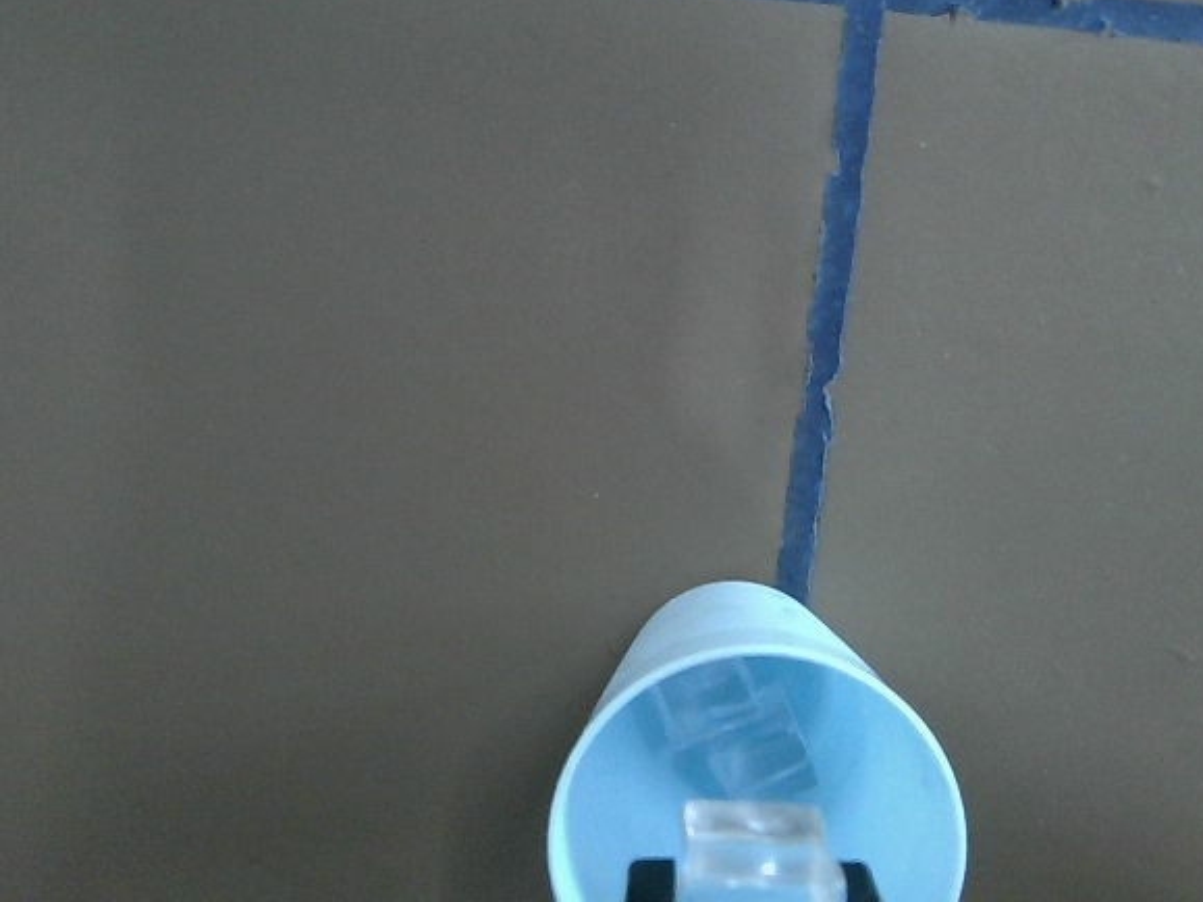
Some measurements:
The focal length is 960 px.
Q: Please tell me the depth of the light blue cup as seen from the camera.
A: approximately 245 millimeters
